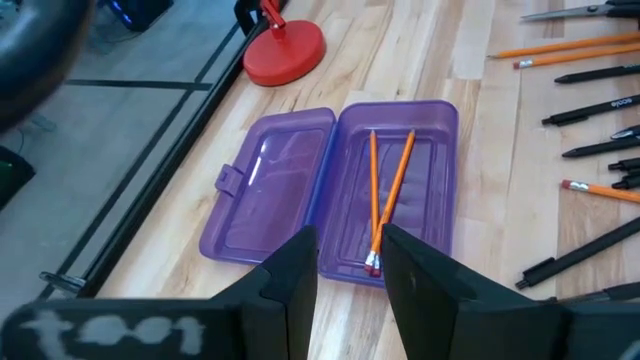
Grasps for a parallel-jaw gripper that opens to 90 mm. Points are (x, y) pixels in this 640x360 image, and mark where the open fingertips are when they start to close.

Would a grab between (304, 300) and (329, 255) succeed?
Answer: No

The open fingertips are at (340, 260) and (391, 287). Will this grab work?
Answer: No

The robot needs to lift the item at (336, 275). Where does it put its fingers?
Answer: [[339, 253], [375, 309]]

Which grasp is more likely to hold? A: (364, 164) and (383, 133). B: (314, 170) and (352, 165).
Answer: B

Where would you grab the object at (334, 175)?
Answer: [[356, 176], [420, 178]]

